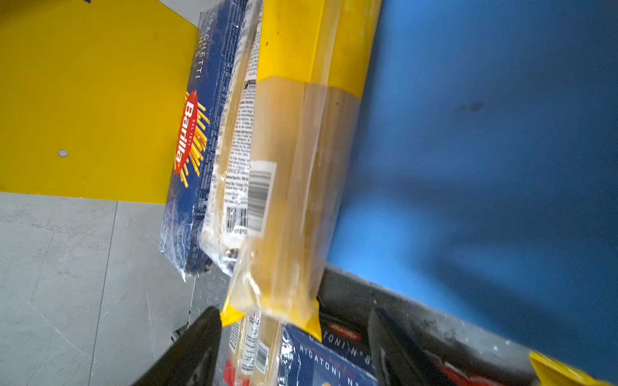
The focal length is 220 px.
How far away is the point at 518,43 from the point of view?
0.09 metres

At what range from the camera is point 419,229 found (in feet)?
0.36

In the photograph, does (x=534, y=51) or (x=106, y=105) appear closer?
(x=534, y=51)

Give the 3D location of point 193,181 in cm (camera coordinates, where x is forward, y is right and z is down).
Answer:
(21.6, -10.3, -1.1)

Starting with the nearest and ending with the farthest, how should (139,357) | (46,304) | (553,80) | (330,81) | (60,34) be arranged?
(553,80)
(330,81)
(60,34)
(46,304)
(139,357)

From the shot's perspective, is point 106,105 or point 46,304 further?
point 46,304

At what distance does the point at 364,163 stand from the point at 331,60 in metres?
0.06

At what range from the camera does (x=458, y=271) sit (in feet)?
0.32

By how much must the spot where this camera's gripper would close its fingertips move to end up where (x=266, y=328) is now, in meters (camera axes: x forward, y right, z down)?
(0.247, -0.046, 0.149)

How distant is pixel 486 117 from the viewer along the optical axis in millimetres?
94

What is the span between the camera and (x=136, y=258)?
0.55 metres

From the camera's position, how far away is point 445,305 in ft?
0.32

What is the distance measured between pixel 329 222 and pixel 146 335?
0.72 meters

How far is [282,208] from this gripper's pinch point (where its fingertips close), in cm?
4.9

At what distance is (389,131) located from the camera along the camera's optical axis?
0.408 feet

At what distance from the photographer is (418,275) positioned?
107 mm

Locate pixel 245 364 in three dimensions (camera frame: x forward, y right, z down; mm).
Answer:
(370, -86, 275)

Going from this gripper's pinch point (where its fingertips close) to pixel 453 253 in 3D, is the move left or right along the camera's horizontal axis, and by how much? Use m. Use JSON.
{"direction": "right", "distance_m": 0.073}

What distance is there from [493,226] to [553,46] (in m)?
0.07

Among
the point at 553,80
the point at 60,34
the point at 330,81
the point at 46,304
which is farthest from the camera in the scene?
the point at 46,304

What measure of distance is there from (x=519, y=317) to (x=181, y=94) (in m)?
0.32

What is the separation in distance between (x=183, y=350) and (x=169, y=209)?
199 mm

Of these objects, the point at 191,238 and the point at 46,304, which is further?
the point at 46,304

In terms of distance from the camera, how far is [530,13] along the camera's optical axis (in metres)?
0.09

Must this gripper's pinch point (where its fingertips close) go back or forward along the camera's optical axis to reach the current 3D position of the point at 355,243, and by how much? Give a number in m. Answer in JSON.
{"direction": "forward", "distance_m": 0.039}

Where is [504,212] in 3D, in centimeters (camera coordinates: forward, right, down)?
(8.8, 8.5, 0.7)

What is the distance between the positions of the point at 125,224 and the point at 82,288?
0.489ft
